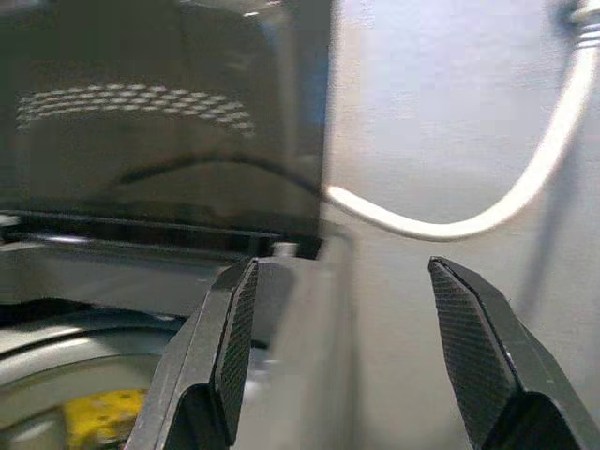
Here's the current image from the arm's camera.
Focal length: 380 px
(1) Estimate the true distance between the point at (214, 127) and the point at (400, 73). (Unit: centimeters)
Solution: The estimated distance from the point at (400, 73) to the point at (214, 127) is 25.9 cm.
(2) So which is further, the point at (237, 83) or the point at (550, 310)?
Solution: Ranking the point at (237, 83) and the point at (550, 310) by depth, the farther comes out as the point at (550, 310).
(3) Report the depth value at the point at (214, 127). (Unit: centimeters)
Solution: The point at (214, 127) has a depth from the camera of 37.9 cm.
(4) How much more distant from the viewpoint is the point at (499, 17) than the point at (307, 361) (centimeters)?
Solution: In this image, the point at (499, 17) is behind the point at (307, 361) by roughly 25.3 cm.
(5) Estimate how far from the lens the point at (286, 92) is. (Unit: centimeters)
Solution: The depth at the point at (286, 92) is 35.4 cm.
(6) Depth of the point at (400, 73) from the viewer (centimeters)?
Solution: The point at (400, 73) appears at a camera distance of 48.5 cm.
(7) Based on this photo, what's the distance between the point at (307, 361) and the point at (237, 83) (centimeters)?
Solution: The estimated distance from the point at (237, 83) to the point at (307, 361) is 27.3 cm.
